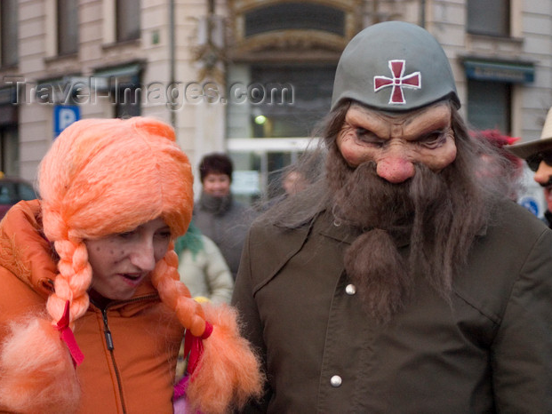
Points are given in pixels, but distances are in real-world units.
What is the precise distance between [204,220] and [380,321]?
145 inches

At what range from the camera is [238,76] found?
14536mm

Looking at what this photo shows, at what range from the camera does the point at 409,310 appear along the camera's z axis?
6.10ft

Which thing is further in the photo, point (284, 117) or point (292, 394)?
point (284, 117)

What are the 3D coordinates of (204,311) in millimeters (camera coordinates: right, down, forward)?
(-206, 303, 2147)

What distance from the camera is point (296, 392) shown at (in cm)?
195

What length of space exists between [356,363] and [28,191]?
1098 cm

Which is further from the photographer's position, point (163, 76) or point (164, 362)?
point (163, 76)

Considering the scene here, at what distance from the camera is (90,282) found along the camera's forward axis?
1824mm

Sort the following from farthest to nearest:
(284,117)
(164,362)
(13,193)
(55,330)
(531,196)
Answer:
(284,117) > (13,193) > (531,196) > (164,362) > (55,330)

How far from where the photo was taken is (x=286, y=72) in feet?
47.8

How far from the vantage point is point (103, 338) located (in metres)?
1.93

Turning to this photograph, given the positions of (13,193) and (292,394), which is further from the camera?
(13,193)

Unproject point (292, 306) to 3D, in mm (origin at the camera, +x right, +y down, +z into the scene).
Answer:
(46, 269, 2013)

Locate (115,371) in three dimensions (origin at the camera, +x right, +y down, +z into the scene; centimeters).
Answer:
(-42, 43, 191)

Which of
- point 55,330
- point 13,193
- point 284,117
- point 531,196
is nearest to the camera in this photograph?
point 55,330

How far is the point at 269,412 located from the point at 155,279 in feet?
1.60

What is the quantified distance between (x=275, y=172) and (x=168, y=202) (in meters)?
0.70

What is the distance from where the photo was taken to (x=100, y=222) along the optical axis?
1767mm

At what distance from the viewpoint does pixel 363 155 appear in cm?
193

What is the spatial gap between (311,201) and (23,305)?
87cm

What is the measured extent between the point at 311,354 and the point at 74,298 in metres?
0.62

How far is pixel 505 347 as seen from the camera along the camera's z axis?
179 centimetres
